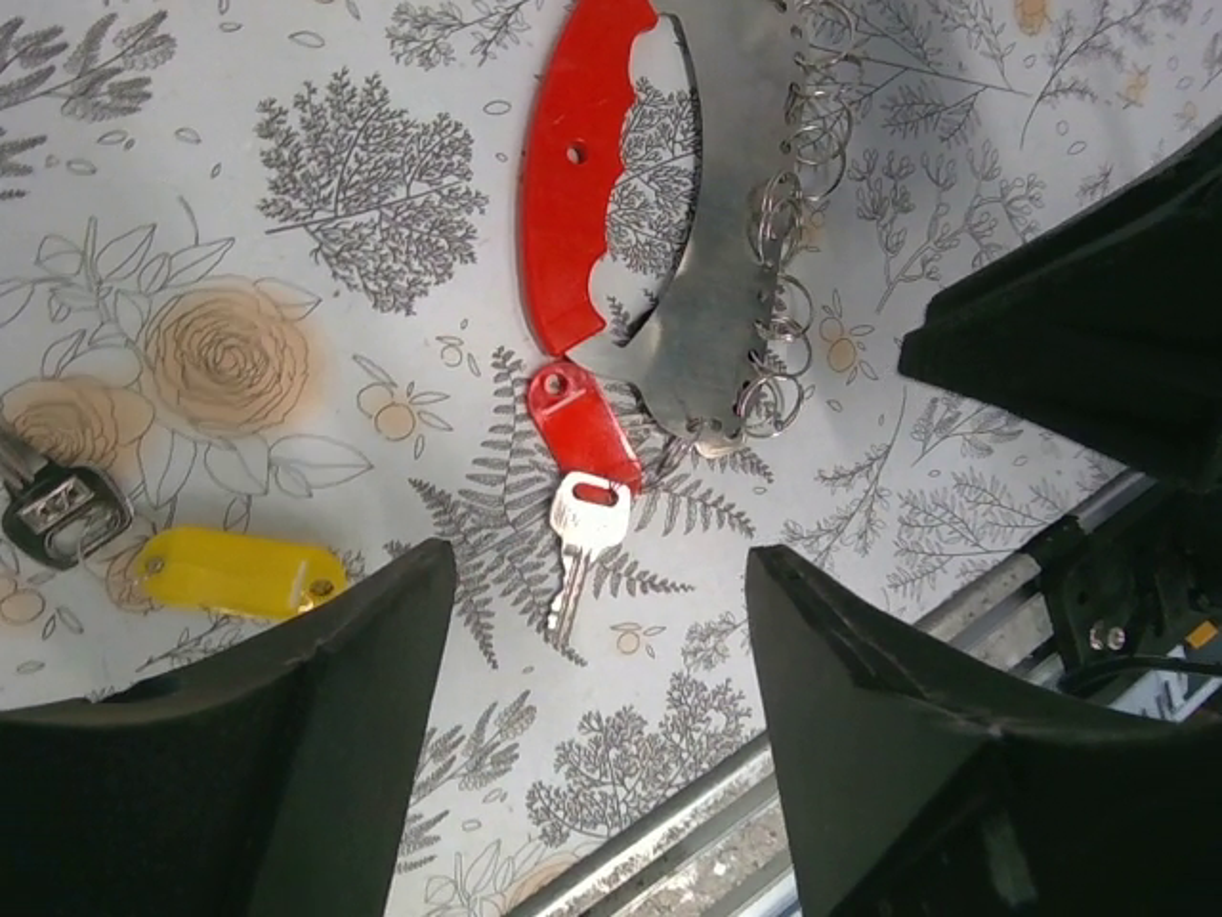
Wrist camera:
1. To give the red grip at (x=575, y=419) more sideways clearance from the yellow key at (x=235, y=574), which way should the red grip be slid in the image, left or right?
right
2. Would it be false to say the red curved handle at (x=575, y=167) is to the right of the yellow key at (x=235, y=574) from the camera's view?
no
